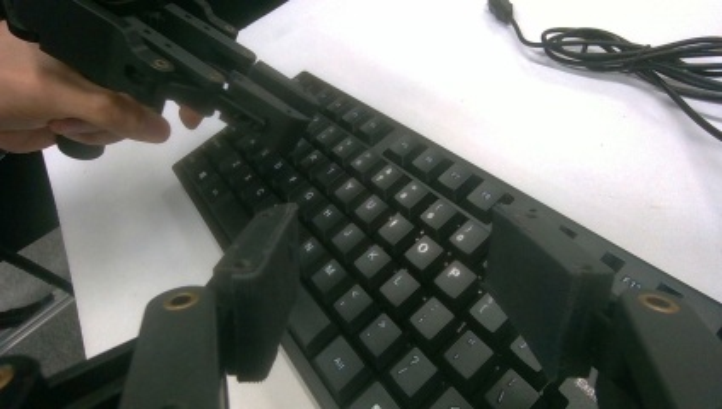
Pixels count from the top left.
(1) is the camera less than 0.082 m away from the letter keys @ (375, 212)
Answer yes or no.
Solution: No.
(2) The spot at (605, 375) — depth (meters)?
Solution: 0.066
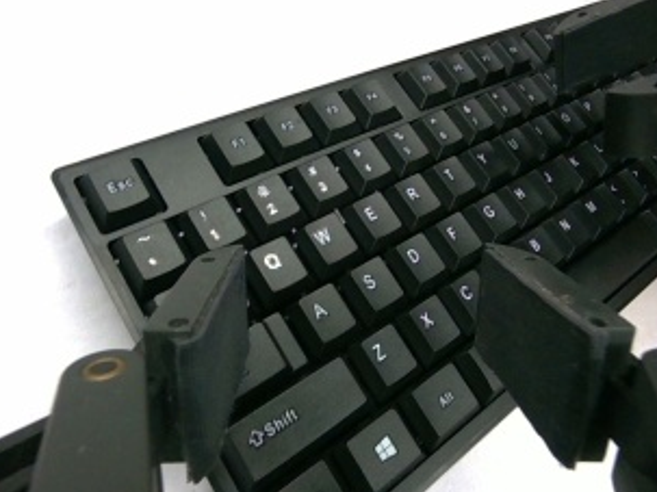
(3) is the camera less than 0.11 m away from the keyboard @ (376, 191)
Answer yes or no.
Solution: No.
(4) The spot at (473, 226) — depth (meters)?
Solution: 0.169
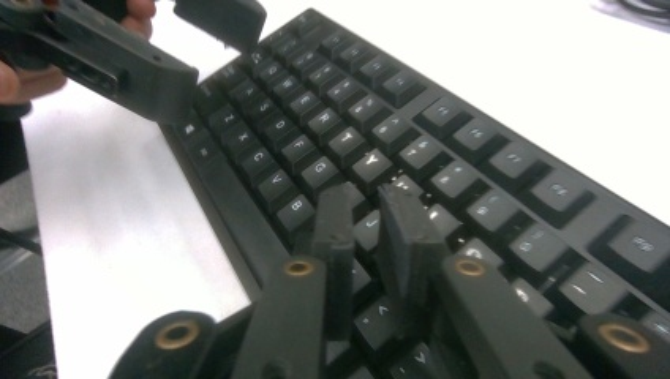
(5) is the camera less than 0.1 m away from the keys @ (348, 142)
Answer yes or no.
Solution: No.
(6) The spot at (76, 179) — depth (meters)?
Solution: 0.224
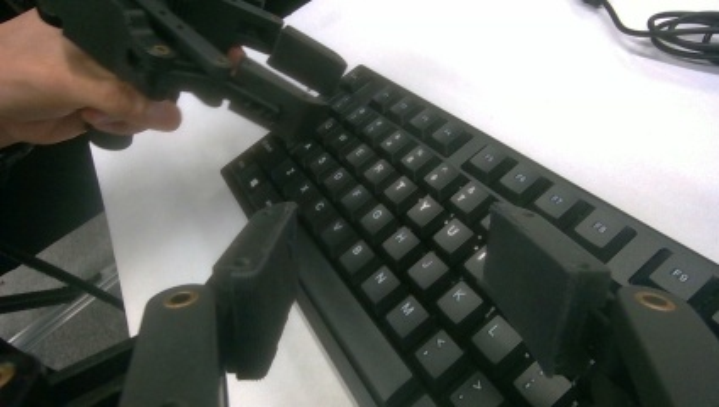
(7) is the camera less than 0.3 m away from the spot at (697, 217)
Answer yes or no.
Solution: Yes.
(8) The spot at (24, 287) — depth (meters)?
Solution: 1.295
